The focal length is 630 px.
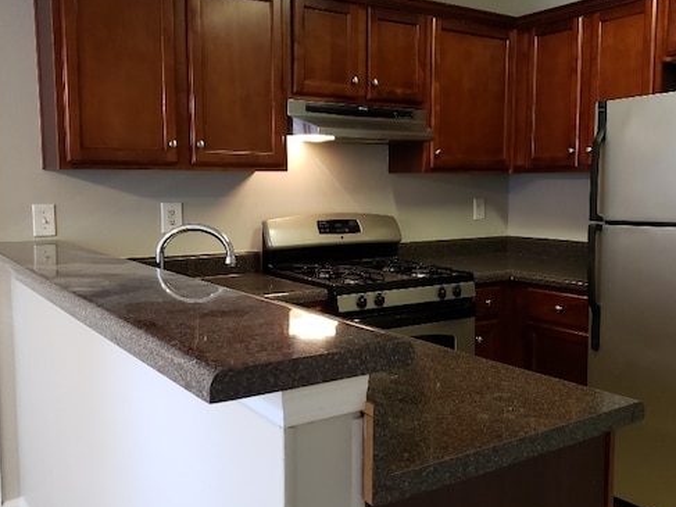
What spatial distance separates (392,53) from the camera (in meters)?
3.07

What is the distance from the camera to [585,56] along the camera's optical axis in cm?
316

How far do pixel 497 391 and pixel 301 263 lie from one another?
6.63 feet

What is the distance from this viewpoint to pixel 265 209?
123 inches

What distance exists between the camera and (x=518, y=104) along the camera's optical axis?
3.53 metres

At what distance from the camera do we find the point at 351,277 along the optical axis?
284cm

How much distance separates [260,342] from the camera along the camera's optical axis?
81 cm

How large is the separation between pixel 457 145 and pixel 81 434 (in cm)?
233

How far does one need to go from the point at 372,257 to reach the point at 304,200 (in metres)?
0.50

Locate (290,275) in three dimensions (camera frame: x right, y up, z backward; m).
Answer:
(-0.22, -0.10, -2.91)

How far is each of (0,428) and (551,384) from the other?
2307mm

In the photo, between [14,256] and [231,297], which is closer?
[231,297]

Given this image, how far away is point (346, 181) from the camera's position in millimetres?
3383

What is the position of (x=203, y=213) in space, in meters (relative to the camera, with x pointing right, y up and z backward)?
(-0.63, 0.19, -2.95)

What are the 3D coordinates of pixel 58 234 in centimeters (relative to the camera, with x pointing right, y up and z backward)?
(-116, 8, -264)

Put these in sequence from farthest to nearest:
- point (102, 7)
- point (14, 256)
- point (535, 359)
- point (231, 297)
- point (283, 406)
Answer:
1. point (535, 359)
2. point (102, 7)
3. point (14, 256)
4. point (231, 297)
5. point (283, 406)

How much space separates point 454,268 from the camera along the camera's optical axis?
3.27 m

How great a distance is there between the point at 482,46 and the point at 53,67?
2162mm

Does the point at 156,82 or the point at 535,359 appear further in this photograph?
the point at 535,359

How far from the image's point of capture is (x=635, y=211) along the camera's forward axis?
8.27 ft

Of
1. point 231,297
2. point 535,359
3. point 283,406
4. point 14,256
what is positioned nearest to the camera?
point 283,406

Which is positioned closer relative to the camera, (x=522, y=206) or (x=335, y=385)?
(x=335, y=385)

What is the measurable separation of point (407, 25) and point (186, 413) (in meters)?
2.52
